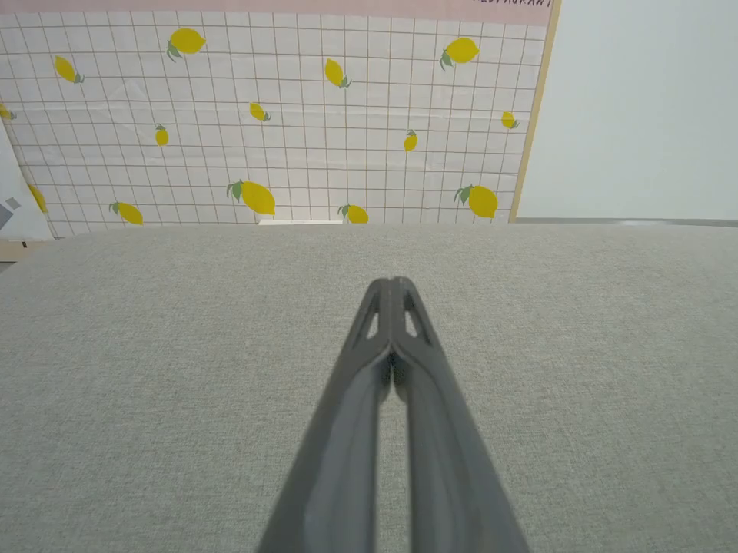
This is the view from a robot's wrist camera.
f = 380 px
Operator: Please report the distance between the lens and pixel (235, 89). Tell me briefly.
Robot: Pixel (235, 89) appears at a camera distance of 84.1 centimeters.
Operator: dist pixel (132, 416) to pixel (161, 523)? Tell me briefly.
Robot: distance from pixel (132, 416) to pixel (161, 523) is roughly 7.6 centimeters
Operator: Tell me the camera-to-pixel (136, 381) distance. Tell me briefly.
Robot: Measured from the camera, pixel (136, 381) is 26.5 centimeters away.
